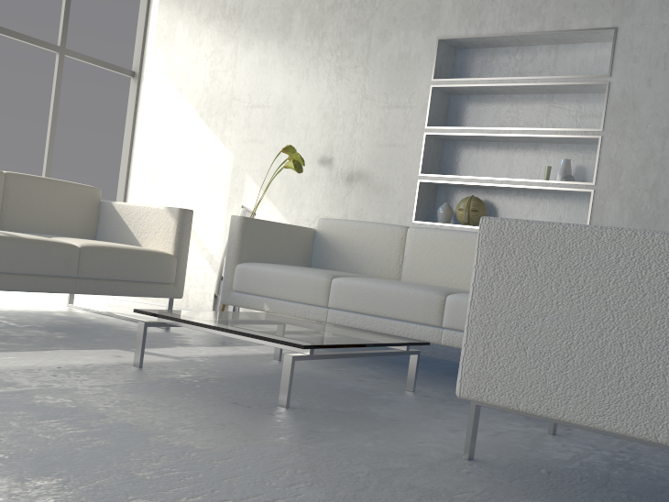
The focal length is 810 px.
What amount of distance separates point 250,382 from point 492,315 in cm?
106

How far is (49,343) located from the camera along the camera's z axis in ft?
9.67

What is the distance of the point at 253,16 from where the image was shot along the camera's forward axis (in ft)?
16.8

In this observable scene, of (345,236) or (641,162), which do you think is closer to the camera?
(641,162)

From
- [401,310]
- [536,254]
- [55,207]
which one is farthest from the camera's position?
[55,207]

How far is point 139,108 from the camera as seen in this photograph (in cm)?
677

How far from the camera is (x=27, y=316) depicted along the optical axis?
368cm

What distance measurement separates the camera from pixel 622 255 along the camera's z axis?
175 cm

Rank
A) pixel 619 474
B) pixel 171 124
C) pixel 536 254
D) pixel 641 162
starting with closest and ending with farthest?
pixel 536 254
pixel 619 474
pixel 641 162
pixel 171 124

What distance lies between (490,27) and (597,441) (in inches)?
95.8

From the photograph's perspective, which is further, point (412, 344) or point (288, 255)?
point (288, 255)

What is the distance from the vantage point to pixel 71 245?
11.1 feet

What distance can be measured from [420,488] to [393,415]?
778mm

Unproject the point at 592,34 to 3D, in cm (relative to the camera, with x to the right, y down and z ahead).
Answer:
(124, -104, 397)

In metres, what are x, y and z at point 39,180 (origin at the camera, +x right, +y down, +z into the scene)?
(-1.43, -0.34, 3.92)

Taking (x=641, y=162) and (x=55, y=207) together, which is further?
(x=55, y=207)

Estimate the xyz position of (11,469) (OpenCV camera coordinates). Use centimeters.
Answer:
(-58, 39, 143)

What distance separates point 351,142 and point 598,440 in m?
2.55

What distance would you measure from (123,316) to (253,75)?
182cm

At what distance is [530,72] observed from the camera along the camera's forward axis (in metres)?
4.28

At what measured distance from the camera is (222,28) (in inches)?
207

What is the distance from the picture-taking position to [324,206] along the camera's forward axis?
4.69 meters

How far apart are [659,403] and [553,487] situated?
316mm
